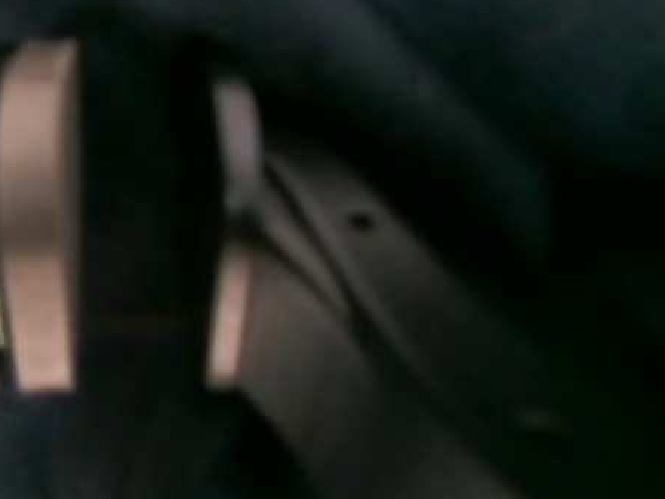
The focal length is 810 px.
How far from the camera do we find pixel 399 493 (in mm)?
71

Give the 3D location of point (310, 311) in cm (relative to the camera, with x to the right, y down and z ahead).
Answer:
(-0.3, 0.6, 8.2)

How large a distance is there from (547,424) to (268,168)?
0.04m

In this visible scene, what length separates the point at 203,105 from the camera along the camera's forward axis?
0.321ft

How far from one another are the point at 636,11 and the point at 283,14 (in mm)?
39

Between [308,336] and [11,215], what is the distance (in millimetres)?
34

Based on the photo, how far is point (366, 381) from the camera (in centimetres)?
7.4

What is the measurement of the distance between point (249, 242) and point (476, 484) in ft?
0.13

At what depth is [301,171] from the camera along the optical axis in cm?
9.1

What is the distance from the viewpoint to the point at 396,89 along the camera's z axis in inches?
4.08

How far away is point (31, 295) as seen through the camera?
8.7 cm

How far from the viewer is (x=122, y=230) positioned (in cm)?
11.1

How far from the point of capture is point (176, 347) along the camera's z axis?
11.4 cm

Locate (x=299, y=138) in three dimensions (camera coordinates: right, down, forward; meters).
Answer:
(-0.004, -0.013, 0.097)

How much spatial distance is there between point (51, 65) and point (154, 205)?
27 mm

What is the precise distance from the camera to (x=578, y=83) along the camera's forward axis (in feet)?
0.33

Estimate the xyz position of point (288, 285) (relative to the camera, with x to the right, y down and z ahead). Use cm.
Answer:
(-0.5, 0.3, 8.5)

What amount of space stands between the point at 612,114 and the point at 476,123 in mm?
14
